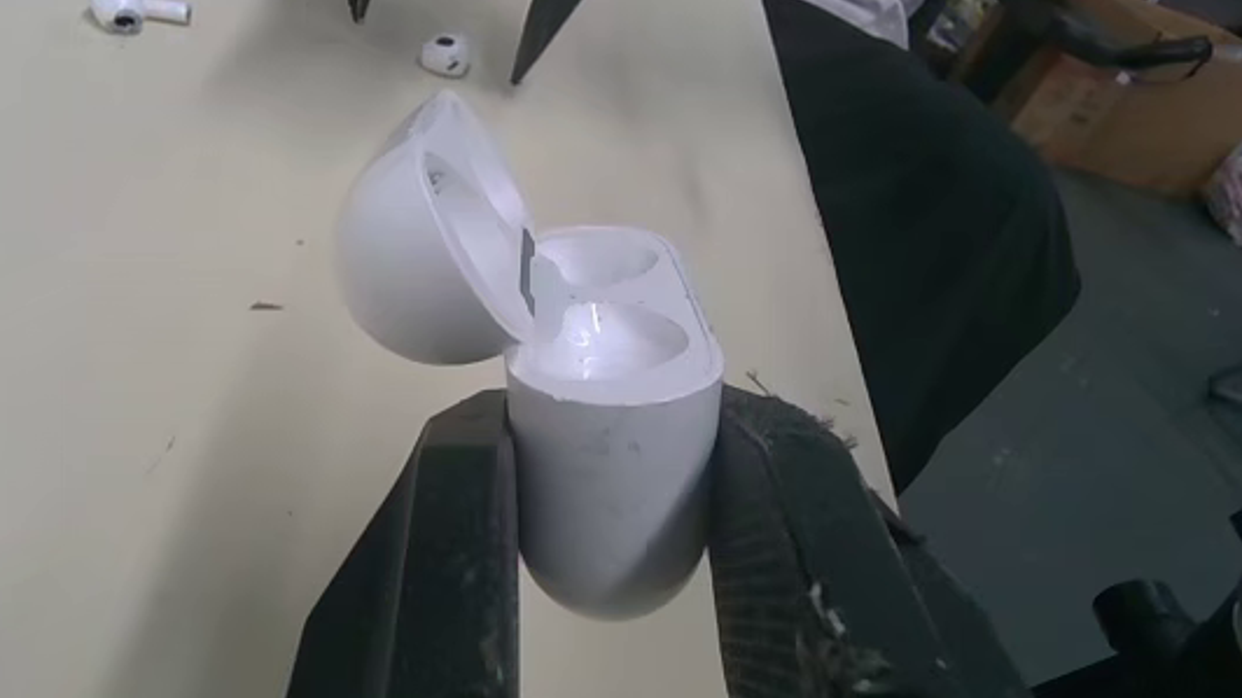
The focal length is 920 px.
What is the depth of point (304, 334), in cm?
21.4
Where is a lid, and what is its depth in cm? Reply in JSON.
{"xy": [433, 225], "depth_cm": 7.6}
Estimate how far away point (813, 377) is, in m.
0.27
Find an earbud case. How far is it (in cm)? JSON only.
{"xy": [589, 309], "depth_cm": 8.5}
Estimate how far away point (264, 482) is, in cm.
18.1
